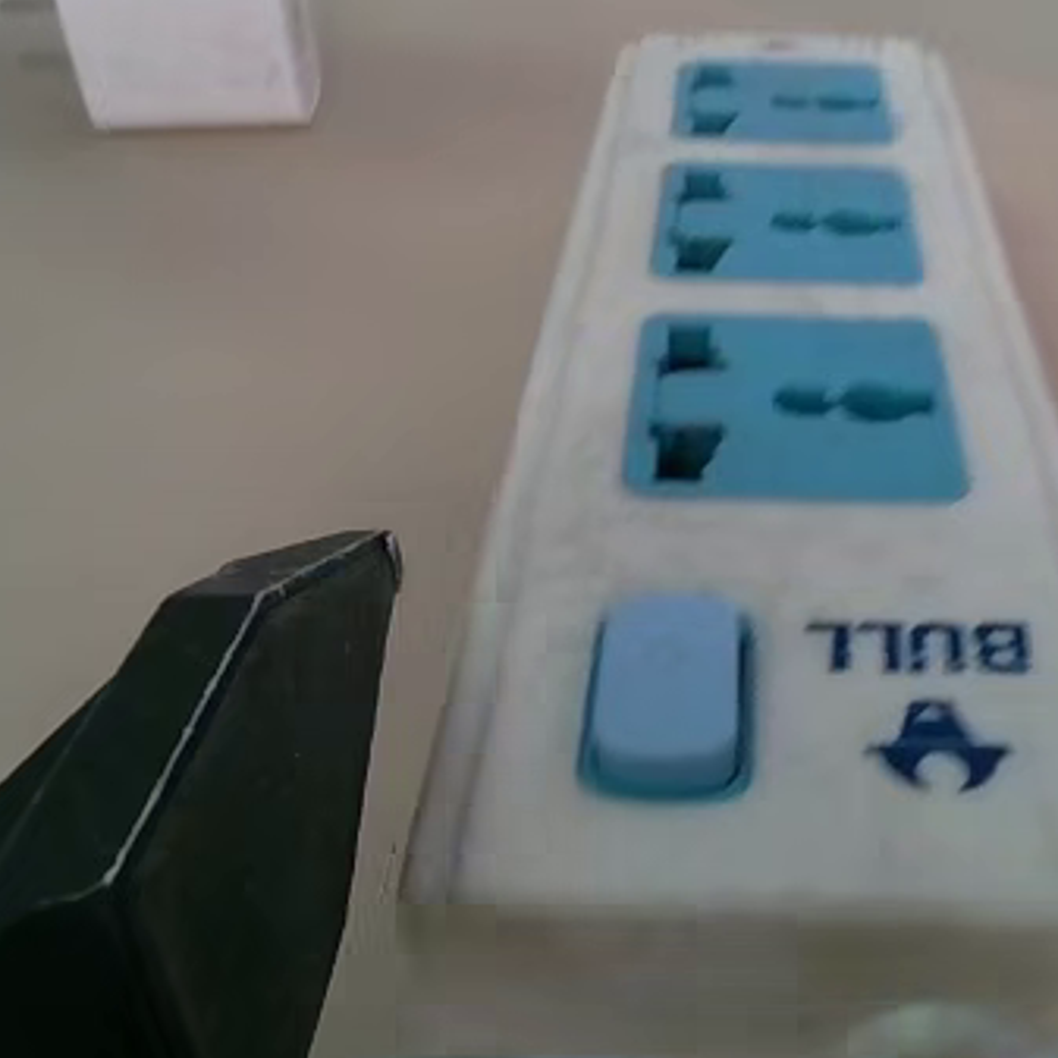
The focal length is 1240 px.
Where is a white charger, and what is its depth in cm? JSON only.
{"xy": [189, 29], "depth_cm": 25.3}
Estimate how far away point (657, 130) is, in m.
0.195
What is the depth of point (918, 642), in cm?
10.5
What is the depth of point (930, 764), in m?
0.094
